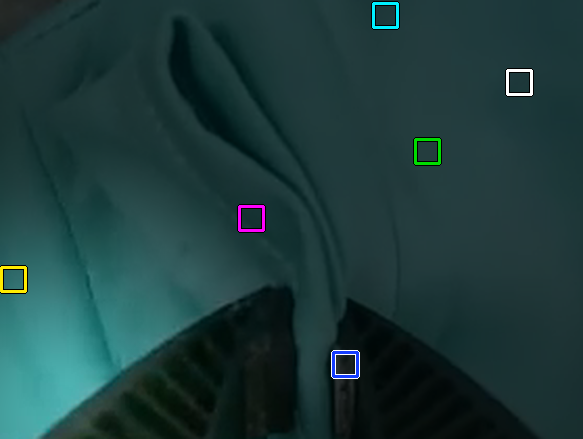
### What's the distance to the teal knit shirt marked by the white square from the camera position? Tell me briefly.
6.5 in, roughly.

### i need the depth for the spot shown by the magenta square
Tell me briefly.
5.6 in, roughly.

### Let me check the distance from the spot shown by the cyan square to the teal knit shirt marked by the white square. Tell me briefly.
Approximately 1.1 in.

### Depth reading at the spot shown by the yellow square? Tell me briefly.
The spot shown by the yellow square sits about 7.4 in away.

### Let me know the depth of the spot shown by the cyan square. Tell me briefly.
It's about 6.2 in away.

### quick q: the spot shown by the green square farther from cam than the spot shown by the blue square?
Yes

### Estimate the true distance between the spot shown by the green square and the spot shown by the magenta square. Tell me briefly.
That's roughly 1.5 in.

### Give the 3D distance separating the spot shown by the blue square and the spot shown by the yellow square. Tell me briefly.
They're about 3.4 in apart.

